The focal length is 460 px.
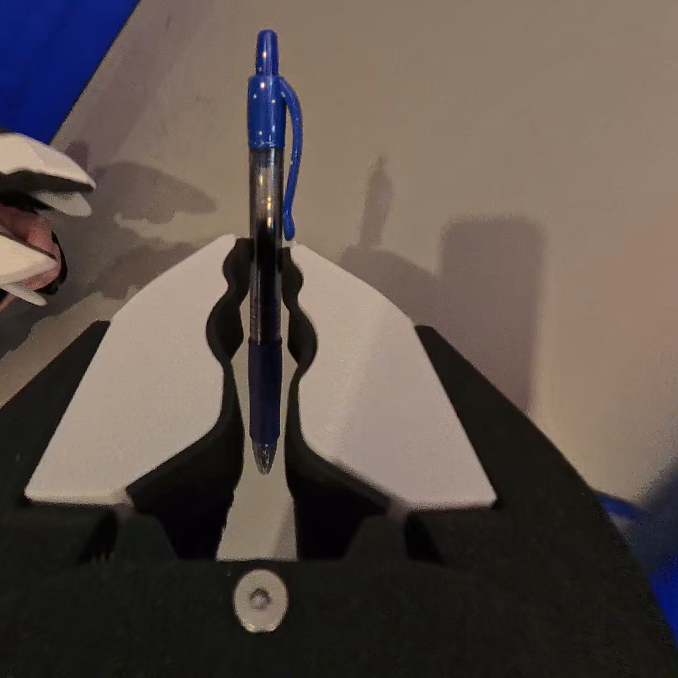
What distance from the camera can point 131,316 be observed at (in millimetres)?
89

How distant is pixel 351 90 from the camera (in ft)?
0.950

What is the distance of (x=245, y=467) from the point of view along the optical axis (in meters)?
0.300

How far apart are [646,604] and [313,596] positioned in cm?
3.9

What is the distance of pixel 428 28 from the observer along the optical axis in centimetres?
27.8

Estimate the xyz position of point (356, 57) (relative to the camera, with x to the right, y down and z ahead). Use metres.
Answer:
(0.010, -0.190, 0.289)

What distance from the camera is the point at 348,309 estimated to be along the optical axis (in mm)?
100

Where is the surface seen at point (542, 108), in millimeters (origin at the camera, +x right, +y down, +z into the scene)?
(110, -131, 262)

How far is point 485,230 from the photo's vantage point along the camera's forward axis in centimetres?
26.8

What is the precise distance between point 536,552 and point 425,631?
0.021m

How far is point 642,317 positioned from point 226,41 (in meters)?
0.323

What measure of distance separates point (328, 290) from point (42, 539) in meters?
0.071

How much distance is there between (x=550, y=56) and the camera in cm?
26.1

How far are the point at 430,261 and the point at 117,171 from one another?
10.23 inches

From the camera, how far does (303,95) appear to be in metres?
0.298

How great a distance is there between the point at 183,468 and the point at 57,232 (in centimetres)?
38.0

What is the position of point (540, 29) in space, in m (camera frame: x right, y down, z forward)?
(0.112, -0.179, 0.263)

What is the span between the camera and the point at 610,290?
25.3 cm
